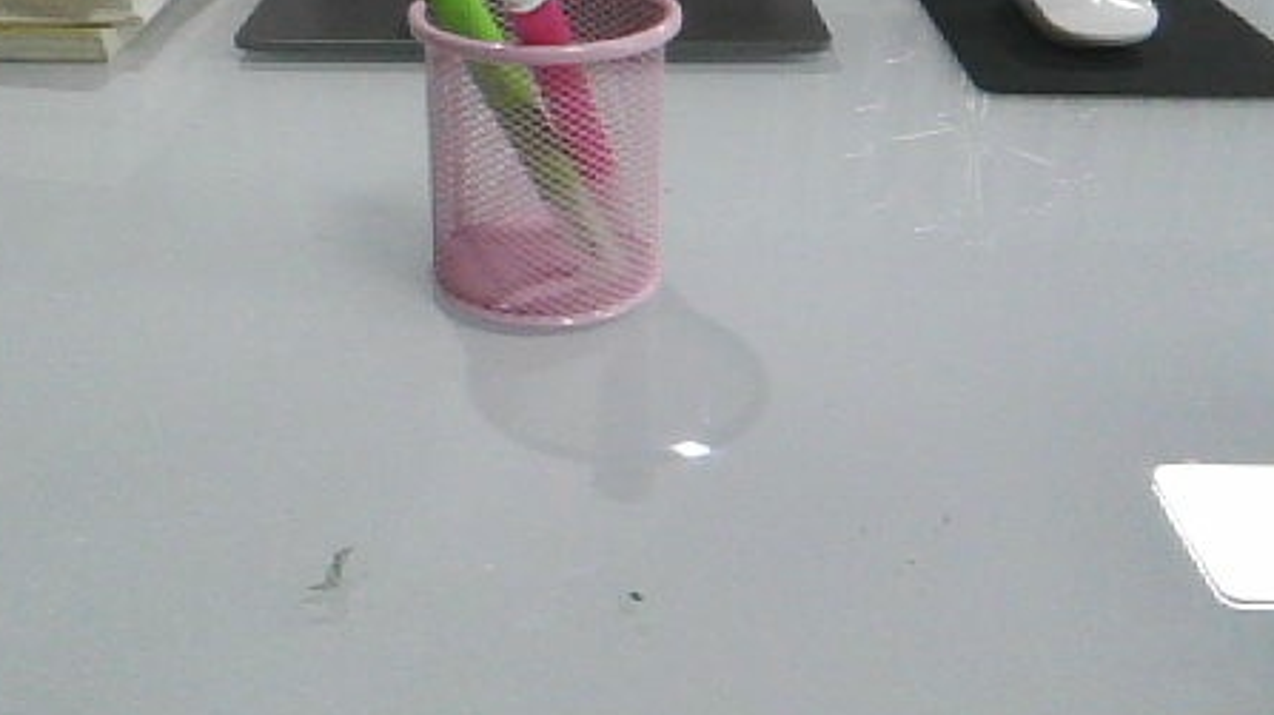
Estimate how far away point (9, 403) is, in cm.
43.1
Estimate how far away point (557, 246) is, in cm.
44.9
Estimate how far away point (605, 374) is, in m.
0.447
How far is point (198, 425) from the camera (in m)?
0.419
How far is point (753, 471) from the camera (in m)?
0.396
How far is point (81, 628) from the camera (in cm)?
34.1
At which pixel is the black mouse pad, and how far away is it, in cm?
(1010, 44), 72.2 cm
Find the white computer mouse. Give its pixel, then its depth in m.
(1078, 7), 0.707 m
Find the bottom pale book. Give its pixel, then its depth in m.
(95, 44), 0.706 m
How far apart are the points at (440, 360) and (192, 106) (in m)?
0.265
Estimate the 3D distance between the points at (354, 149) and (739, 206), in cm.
17.2
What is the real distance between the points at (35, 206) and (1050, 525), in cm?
39.7
